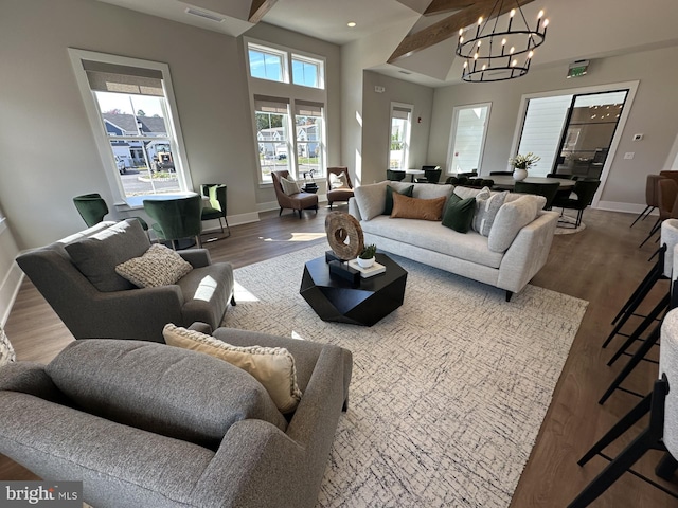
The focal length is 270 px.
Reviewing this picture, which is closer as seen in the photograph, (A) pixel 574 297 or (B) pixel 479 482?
(B) pixel 479 482

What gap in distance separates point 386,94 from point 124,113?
534cm

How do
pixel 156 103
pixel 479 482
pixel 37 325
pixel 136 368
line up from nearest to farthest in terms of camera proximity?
pixel 136 368 < pixel 479 482 < pixel 37 325 < pixel 156 103

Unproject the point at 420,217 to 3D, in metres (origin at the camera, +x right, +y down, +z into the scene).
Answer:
(1.00, -0.45, 3.34)

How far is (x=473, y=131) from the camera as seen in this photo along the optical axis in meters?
7.41

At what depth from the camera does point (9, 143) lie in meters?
3.13

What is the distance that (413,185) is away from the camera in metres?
3.62

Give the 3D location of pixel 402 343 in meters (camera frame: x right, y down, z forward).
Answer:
(0.47, 0.67, 2.03)

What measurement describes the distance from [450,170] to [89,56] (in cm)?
812

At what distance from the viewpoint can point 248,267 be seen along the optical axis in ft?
10.8

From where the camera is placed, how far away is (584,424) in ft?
4.75

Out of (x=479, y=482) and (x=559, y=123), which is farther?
(x=559, y=123)

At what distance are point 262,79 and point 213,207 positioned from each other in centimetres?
280

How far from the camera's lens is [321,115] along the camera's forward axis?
6293mm

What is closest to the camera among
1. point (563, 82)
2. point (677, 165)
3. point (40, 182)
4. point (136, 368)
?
point (136, 368)

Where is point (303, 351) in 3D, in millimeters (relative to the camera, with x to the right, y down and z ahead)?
(-167, 462, 1275)

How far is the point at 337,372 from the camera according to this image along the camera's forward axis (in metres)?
1.09

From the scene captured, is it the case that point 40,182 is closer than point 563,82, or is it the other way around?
point 40,182

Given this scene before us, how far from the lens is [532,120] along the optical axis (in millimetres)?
6359

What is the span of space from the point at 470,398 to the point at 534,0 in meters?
6.38

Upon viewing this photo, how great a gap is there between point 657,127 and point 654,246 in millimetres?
2800

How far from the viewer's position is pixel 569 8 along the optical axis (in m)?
4.60

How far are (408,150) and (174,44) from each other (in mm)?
5971
